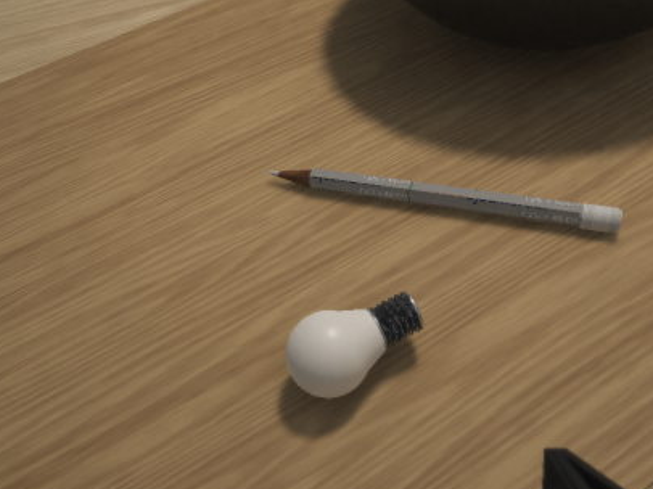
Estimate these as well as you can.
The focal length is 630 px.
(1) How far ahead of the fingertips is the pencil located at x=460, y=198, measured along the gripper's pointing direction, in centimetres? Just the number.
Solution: 10.8
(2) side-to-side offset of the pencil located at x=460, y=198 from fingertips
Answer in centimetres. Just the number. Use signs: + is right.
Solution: 5.3
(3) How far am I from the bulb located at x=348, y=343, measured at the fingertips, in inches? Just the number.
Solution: 2.3
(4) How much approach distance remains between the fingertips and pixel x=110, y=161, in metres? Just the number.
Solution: 0.168
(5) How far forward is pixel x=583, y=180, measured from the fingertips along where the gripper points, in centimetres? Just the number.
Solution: 11.4
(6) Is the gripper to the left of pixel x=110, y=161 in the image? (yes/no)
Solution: no
